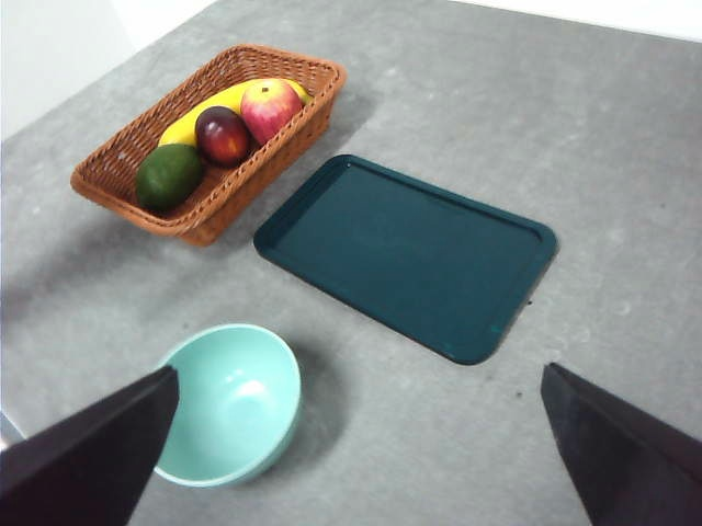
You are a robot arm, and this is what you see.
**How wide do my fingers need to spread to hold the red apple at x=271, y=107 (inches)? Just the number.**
2.6

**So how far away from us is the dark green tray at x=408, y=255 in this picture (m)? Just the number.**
0.471

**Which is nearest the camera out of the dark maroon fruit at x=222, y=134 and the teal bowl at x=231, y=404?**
teal bowl

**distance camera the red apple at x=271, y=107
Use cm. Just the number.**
52.4

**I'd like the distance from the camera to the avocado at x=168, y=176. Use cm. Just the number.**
51.6

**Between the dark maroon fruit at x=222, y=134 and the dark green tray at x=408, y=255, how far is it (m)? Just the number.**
0.243

